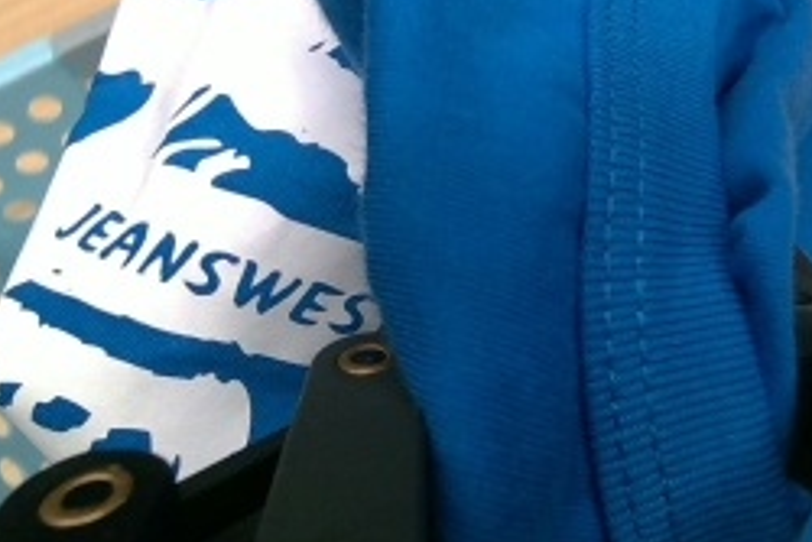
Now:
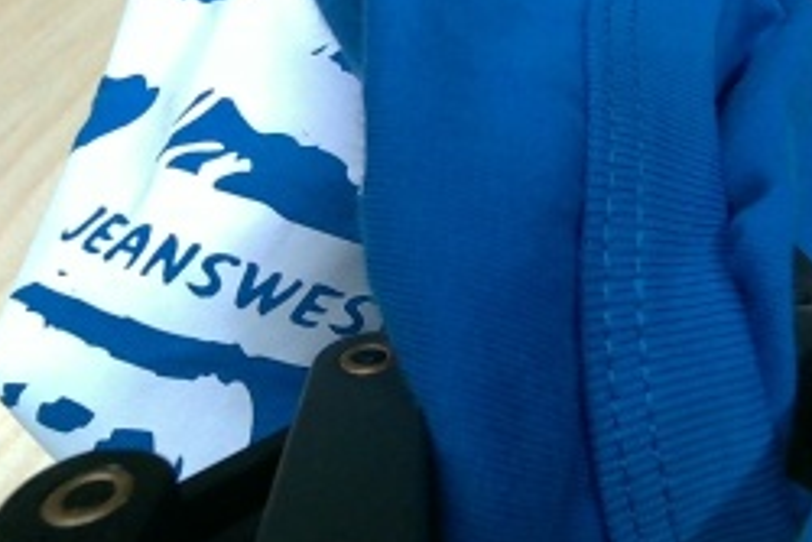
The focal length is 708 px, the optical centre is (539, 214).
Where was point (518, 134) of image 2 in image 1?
moved
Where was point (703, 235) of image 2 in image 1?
moved
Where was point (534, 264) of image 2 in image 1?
moved
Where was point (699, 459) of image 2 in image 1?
moved
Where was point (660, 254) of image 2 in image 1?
moved
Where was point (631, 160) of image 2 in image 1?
moved
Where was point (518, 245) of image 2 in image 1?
moved
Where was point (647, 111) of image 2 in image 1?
moved
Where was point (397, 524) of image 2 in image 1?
on the gripper
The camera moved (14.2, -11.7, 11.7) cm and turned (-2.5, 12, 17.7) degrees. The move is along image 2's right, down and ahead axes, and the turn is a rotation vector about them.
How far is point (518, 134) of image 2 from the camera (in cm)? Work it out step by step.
Same point in image 1: it moved, so can't triangulate
Depth by eye ≈ 7.3 cm
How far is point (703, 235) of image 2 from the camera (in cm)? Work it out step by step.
Same point in image 1: it moved, so can't triangulate
Depth by eye ≈ 7.3 cm
